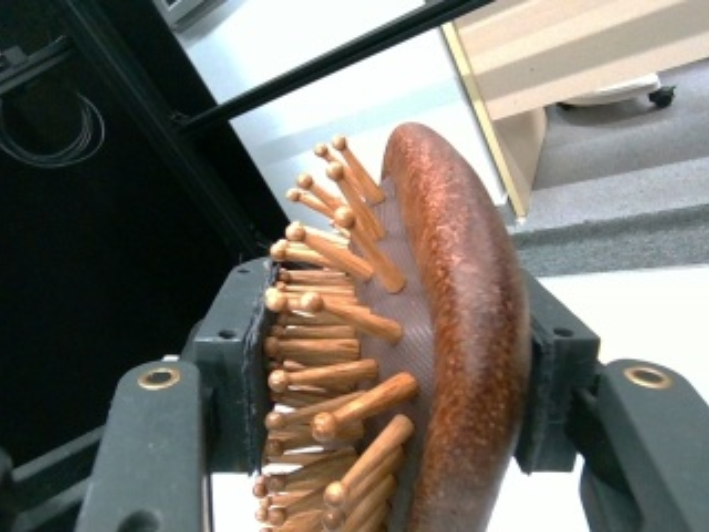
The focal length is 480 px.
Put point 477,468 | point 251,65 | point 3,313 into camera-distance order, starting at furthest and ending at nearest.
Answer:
point 251,65 → point 3,313 → point 477,468

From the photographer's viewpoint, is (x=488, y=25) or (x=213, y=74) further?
(x=213, y=74)

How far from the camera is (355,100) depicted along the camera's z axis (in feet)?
4.46

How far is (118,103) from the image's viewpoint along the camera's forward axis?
1.29 metres

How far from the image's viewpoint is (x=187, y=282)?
1.47 m

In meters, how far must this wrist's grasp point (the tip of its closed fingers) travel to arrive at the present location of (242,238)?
1.37

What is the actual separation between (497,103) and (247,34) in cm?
70.8

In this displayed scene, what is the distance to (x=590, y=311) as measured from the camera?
0.33 metres

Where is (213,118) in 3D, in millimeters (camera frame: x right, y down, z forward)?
(-367, -383, 1232)

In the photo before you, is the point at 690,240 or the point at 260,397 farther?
the point at 690,240

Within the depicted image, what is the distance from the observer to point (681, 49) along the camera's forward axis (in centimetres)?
105.6

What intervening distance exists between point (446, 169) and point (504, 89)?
4.188 ft

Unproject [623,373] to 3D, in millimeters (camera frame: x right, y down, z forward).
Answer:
(43, 17, 79)

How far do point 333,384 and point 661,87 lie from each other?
1.83 metres

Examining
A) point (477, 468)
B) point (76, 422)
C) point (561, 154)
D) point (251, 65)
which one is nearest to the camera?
point (477, 468)

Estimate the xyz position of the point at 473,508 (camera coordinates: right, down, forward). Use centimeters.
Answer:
(1.8, 3.6, 7.2)

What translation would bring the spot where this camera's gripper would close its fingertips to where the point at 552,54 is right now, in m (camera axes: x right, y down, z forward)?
(0.459, -0.504, 1.029)

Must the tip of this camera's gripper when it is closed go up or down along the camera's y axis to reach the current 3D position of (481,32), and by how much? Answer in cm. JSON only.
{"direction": "up", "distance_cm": 56.5}

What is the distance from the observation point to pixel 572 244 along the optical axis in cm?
128.6

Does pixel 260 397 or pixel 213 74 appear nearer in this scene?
pixel 260 397

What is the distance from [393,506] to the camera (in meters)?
0.09

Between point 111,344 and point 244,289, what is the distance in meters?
1.37

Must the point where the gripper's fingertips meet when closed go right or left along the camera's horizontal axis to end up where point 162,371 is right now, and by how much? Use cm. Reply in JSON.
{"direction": "left", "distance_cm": 3.5}

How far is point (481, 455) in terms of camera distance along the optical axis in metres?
0.07

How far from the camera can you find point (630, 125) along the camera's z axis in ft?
5.11

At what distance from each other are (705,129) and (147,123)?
1538mm
